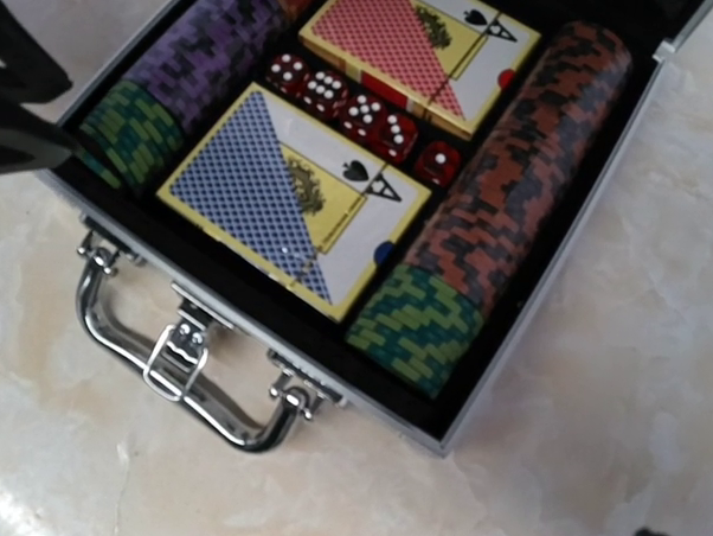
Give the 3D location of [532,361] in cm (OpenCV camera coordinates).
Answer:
(7.3, 3.8, 24.3)

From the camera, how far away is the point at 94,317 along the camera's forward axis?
0.232 meters

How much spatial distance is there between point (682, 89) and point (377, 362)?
21.9cm

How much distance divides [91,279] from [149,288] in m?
0.028

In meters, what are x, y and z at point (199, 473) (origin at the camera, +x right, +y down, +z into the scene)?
(-0.062, 0.081, 0.227)

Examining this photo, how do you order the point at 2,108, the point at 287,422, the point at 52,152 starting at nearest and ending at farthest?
the point at 2,108 → the point at 52,152 → the point at 287,422

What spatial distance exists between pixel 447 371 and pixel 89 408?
0.477ft

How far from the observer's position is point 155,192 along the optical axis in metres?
0.235

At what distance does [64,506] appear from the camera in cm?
22.1

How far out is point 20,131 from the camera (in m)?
0.165

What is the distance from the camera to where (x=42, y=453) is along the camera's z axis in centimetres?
22.7

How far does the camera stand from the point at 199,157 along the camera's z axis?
238 millimetres

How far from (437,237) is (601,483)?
0.122 meters

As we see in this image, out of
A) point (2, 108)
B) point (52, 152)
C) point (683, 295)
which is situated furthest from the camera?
point (683, 295)

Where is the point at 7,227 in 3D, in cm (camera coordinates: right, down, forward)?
(-16.1, -1.9, 25.5)

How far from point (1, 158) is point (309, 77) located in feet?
0.429

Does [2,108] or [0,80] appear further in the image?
[0,80]

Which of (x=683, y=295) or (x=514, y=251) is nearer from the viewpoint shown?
(x=514, y=251)

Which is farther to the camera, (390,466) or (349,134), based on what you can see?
(349,134)

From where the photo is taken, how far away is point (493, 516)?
22.5 cm

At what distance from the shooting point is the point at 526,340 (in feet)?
0.806

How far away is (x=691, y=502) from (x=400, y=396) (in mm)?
139

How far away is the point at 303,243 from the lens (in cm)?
22.9
